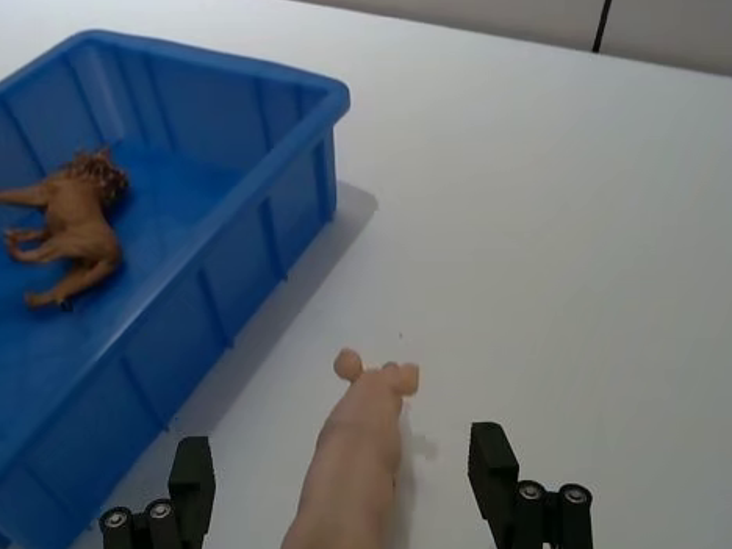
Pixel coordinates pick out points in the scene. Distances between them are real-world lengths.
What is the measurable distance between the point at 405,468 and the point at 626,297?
0.136m

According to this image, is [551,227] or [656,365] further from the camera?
[551,227]

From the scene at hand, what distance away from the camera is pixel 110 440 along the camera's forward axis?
216 millimetres

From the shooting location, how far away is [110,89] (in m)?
0.364

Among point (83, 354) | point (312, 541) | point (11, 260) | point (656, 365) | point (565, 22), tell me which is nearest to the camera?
point (312, 541)

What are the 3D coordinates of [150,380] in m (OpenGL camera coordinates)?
(-0.082, -0.041, -0.229)

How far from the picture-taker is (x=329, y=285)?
30.4cm

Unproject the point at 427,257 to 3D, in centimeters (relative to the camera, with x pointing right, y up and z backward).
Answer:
(3.1, 0.8, -31.5)

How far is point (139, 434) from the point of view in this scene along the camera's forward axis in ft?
0.767

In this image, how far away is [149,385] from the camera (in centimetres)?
22.8

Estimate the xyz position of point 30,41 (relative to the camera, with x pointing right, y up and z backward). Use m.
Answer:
(-0.283, 0.197, -0.503)

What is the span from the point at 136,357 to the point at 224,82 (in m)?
0.167

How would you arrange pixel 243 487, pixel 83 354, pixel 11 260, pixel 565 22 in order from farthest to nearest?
pixel 565 22, pixel 11 260, pixel 243 487, pixel 83 354

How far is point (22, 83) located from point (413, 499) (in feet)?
0.938

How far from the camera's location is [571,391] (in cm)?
25.9

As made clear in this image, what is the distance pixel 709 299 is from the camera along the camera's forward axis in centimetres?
29.2

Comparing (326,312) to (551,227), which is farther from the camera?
(551,227)

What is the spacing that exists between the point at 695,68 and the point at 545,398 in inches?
11.85

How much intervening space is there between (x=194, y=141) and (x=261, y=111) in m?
0.062

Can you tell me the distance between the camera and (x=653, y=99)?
1.336ft

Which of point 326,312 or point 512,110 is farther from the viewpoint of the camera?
point 512,110

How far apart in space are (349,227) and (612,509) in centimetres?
18.2

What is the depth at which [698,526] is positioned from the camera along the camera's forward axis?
0.722 feet
